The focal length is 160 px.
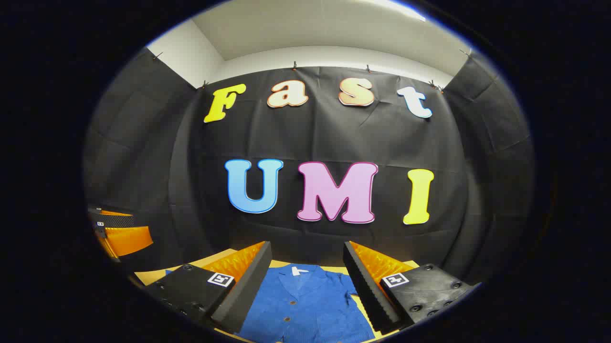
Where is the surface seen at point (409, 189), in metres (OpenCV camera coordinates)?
(0.510, 0.082, 0.628)

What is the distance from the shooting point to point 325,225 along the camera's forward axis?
2.266ft

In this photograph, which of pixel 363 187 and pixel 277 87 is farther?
pixel 277 87

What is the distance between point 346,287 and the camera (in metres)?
0.464

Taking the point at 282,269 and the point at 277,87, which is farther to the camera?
the point at 277,87

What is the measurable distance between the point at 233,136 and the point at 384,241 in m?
1.049

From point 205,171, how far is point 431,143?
1.351 metres

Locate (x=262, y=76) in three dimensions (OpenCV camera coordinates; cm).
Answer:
(-29.6, -75.7, 79.0)

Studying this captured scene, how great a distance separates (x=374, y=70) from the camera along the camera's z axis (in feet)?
2.664

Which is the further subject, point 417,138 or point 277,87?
point 277,87

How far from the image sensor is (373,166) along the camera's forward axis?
0.669 m

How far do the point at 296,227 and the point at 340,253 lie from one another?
0.281 metres

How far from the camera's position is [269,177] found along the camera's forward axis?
756 mm

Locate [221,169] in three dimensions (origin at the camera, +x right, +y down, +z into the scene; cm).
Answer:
(-48.6, -3.6, 78.2)

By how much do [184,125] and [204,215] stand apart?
2.111ft

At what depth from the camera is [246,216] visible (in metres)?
0.768

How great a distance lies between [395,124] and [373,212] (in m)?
0.547

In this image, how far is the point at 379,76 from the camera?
2.519 ft

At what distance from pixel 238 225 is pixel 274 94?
91.5 cm

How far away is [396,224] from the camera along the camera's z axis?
62.3 cm

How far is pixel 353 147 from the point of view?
70.5cm
